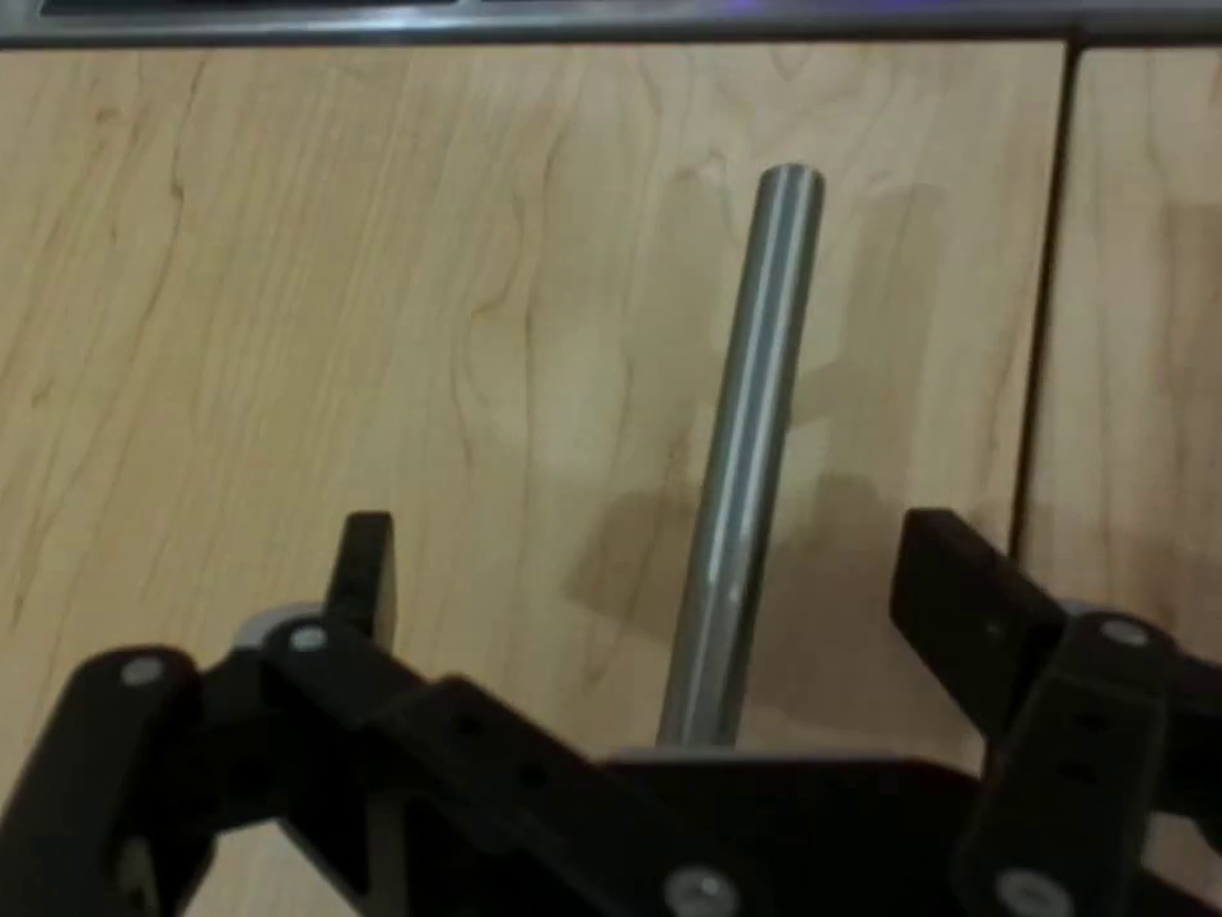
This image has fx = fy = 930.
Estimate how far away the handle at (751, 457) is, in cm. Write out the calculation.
Physical span: about 1.2 cm
Opposite edges: (709, 450), (780, 463)
Span in pixels = sqrt((780 - 709)^2 + (463 - 450)^2) = 72 px
Distance from the camera = focal length * physical span / span in pixels = 930 * 1.2 / 72 = 15.5 cm
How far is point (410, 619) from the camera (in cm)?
20.2
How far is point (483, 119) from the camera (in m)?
0.238
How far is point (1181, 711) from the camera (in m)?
0.107
